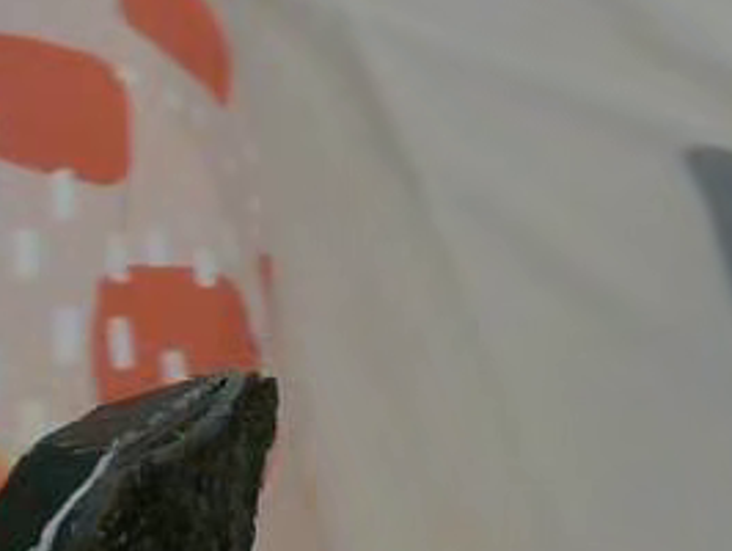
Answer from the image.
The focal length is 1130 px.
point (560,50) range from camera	53 cm
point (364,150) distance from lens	50 cm
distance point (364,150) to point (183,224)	17 cm
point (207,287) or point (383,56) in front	Point (207,287)
